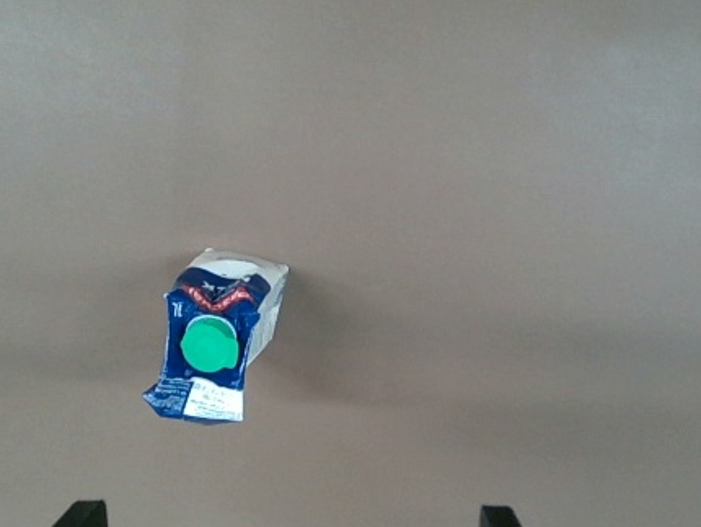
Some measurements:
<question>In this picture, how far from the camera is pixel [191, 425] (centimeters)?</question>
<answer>58.7 cm</answer>
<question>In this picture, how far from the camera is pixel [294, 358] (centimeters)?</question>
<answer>57.9 cm</answer>
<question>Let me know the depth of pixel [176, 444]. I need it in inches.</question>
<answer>23.2 in</answer>
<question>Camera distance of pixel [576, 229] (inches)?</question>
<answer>22.4 in</answer>
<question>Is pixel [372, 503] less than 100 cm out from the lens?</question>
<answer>Yes</answer>
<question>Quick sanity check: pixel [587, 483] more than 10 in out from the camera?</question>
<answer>Yes</answer>
